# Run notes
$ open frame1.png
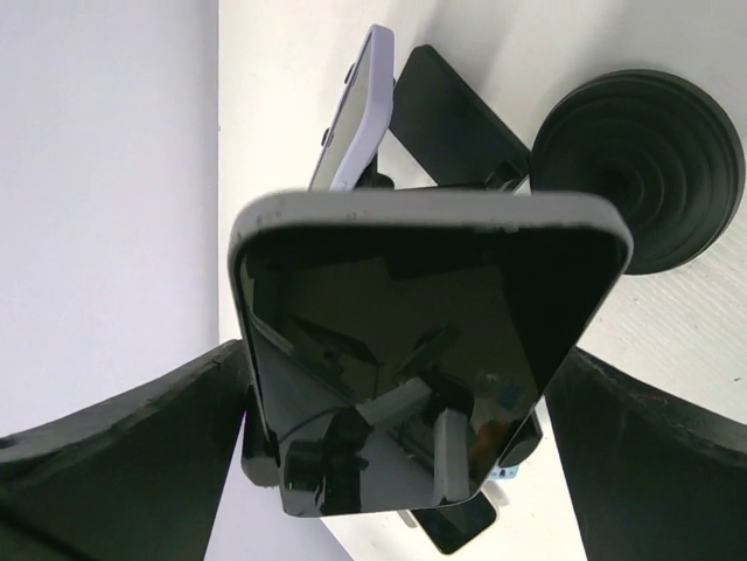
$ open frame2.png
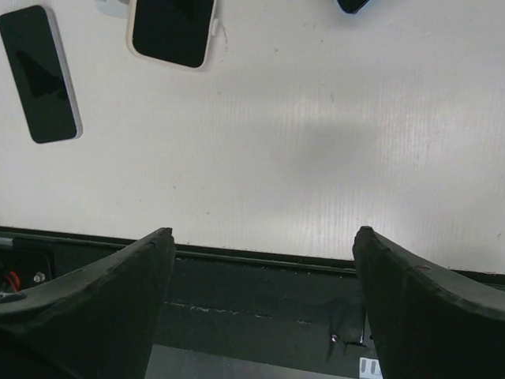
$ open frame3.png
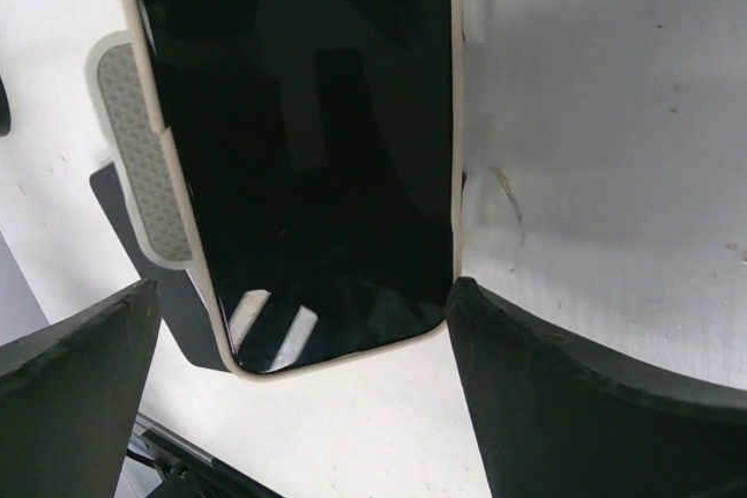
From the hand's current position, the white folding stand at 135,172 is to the left.
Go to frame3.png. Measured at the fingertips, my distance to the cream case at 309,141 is 47 mm.
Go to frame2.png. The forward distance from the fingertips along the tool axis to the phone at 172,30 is 225 mm.
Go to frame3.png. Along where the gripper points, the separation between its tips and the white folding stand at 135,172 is 11 mm.
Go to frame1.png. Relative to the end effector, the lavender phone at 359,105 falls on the left.
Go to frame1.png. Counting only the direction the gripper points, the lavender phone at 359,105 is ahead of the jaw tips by 144 mm.
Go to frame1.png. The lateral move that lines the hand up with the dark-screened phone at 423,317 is 5 mm right.
